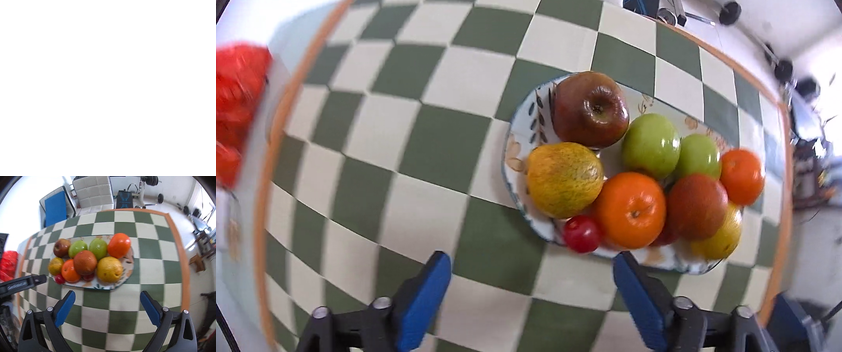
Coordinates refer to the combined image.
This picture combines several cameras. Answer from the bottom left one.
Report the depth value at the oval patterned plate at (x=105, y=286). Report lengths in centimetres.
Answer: ~19.9 cm
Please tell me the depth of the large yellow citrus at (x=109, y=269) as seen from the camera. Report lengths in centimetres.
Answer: ~16.7 cm
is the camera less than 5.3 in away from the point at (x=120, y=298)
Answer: no
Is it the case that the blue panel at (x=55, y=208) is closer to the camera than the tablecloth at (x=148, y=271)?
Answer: no
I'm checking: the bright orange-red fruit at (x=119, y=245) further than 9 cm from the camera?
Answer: yes
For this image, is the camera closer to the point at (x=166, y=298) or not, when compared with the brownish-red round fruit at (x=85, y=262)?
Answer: no
